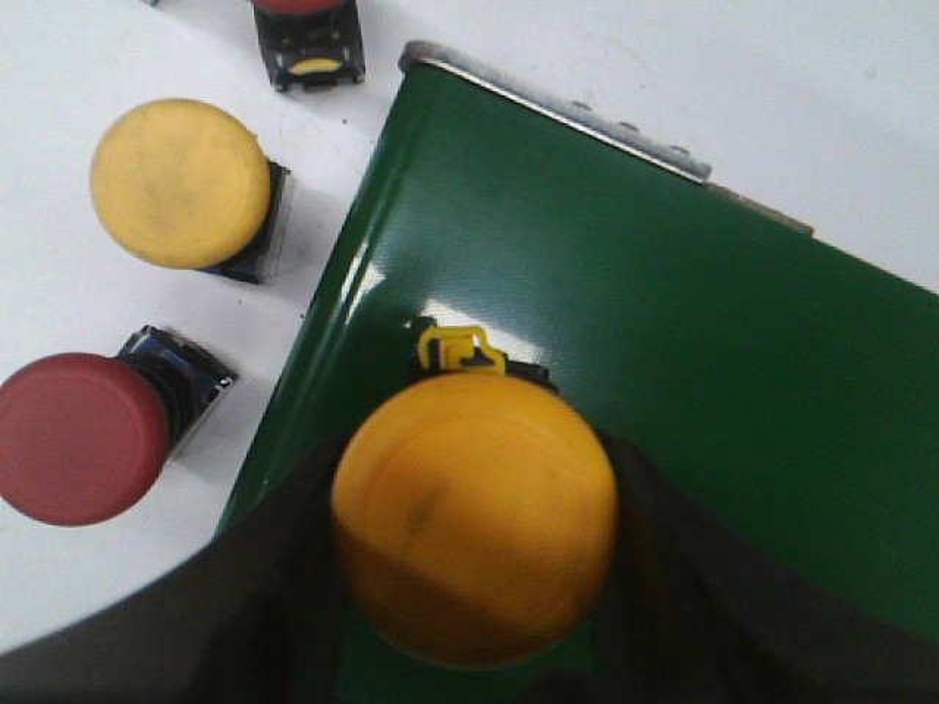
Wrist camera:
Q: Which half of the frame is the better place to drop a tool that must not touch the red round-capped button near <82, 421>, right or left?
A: right
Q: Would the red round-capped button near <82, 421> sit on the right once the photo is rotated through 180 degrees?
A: yes
